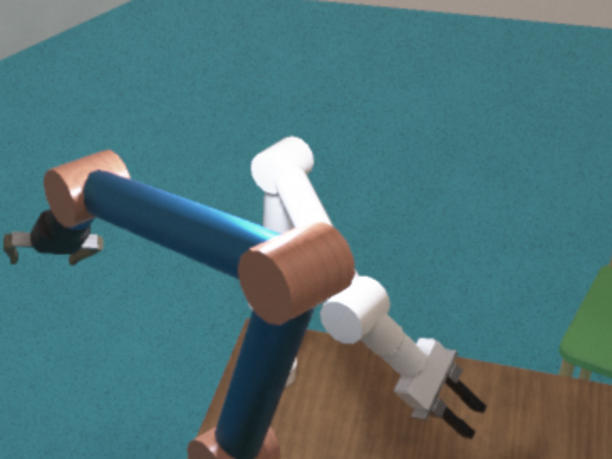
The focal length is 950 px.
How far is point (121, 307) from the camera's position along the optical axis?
2.928m

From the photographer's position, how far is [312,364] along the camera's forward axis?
1568 millimetres

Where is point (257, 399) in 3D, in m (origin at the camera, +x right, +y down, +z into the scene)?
(-0.055, 0.190, 1.054)

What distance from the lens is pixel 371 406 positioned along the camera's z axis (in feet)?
4.902

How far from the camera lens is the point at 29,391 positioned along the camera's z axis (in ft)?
8.470

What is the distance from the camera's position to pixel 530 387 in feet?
5.109

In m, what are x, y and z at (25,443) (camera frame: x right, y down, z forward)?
(-0.731, 0.562, 2.418)

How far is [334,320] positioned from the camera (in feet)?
3.851

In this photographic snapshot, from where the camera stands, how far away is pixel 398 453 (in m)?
1.414

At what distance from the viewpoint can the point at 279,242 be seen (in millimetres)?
927

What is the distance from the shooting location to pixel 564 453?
1.440m

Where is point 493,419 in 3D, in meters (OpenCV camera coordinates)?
(0.283, 0.291, 1.489)
